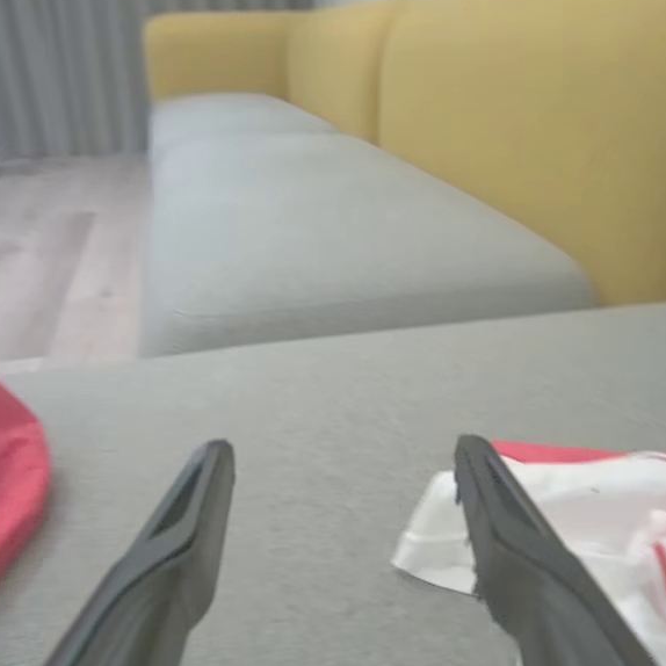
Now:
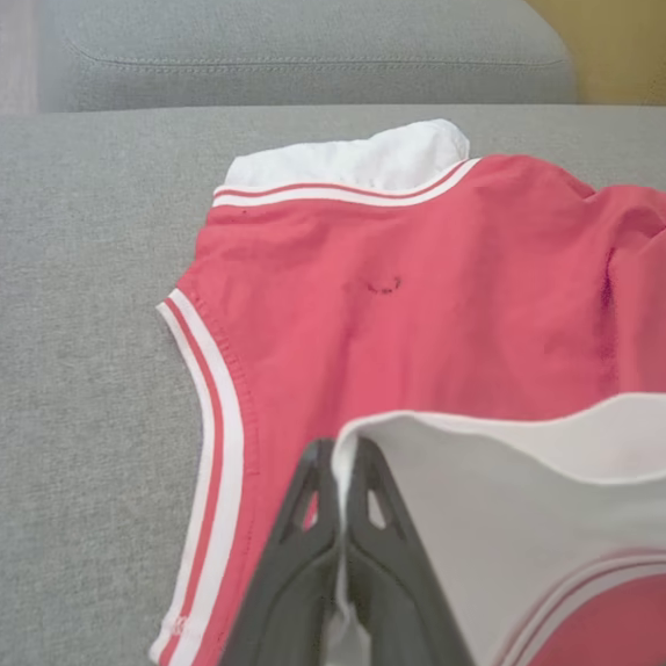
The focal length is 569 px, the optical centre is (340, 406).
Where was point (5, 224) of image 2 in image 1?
[102, 445]
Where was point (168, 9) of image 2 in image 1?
[241, 274]
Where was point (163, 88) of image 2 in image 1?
[236, 332]
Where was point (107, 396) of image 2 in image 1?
hidden
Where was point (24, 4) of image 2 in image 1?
[132, 275]
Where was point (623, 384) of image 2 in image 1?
hidden
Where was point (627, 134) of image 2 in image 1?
[635, 329]
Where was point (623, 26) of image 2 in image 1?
[626, 242]
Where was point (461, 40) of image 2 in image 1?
[482, 270]
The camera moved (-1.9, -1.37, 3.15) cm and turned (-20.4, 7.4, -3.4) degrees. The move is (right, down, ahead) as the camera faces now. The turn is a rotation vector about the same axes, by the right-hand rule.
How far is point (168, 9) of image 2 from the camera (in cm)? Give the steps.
Same point in image 1: (241, 274)
Lens distortion: too large to triangulate
Depth by eye ≈ 50.5 cm
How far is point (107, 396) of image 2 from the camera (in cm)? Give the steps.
Same point in image 1: hidden, so can't triangulate
Depth by eye ≈ 22.1 cm
